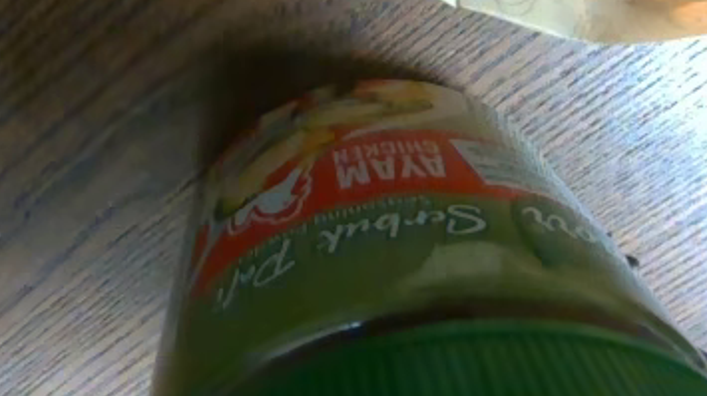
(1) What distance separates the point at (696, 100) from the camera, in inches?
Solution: 4.6 in
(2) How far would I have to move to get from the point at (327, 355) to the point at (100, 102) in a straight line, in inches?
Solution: 2.6 in
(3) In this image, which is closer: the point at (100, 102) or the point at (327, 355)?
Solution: the point at (327, 355)
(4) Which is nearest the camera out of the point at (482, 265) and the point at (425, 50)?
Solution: the point at (482, 265)
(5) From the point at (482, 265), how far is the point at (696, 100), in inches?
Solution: 2.9 in
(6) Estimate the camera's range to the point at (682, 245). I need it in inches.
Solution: 5.3 in
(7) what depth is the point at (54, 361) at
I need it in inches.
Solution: 5.3 in
